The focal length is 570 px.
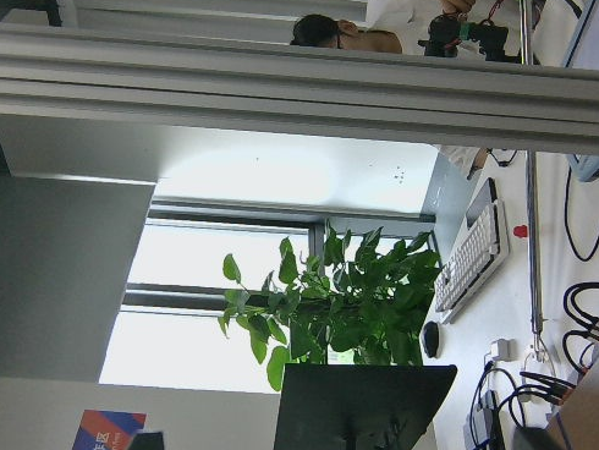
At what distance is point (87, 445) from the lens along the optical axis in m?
2.589

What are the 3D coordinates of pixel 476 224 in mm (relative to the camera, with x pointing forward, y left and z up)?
(1277, -395, 1)

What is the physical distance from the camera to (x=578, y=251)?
0.901m

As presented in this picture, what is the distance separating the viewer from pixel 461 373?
4.605 feet

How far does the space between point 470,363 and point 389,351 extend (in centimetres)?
177.1

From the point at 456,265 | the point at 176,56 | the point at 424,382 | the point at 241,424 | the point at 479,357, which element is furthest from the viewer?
the point at 241,424

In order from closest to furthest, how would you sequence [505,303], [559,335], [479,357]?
[559,335] < [505,303] < [479,357]

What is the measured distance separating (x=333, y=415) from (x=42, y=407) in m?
2.122

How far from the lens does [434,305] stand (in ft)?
5.276

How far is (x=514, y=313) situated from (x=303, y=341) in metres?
2.021

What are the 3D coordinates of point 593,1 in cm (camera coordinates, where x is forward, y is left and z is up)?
(85.2, -43.6, 33.1)

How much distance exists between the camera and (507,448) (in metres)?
1.090

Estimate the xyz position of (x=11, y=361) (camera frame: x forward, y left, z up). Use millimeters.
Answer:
(2952, 1512, -717)

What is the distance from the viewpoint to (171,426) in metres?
2.686

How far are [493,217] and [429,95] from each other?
83.7 cm

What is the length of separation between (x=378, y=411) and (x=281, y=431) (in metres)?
0.218

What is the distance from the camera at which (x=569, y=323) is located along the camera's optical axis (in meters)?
0.905

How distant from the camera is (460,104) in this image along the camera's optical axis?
42.8 centimetres

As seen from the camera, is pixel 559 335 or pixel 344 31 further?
pixel 344 31

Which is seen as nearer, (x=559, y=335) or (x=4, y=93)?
(x=4, y=93)

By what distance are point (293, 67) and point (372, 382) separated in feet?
2.491

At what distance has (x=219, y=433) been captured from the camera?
2.674 m
